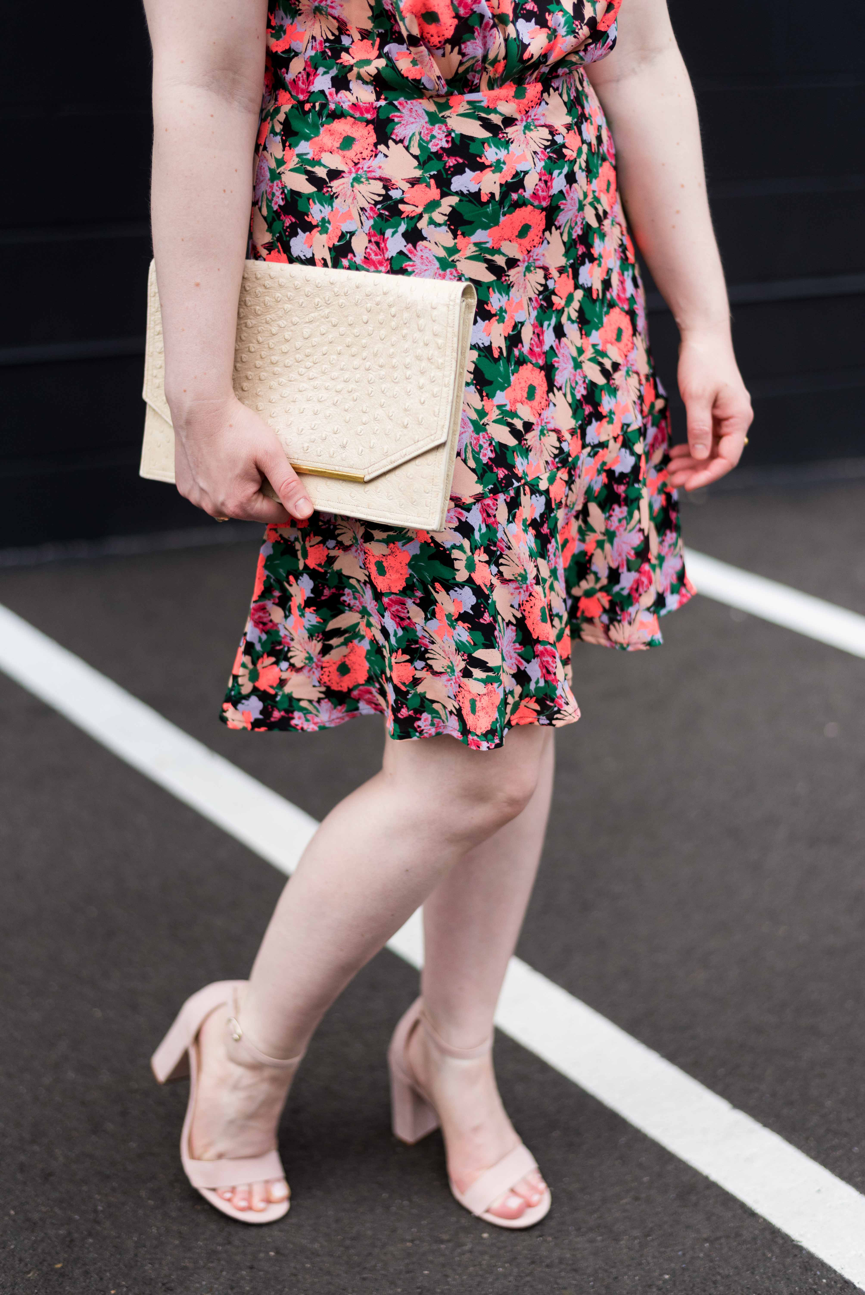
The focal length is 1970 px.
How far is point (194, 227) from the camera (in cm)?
152.7
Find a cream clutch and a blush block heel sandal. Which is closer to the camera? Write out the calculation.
Cream clutch: at (343, 385), depth ≈ 155.2 cm
Blush block heel sandal: at (184, 1066), depth ≈ 192.1 cm
Compare the depths: 155.2 < 192.1
Closer to the camera: cream clutch
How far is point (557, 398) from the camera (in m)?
1.631
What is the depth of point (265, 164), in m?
1.564
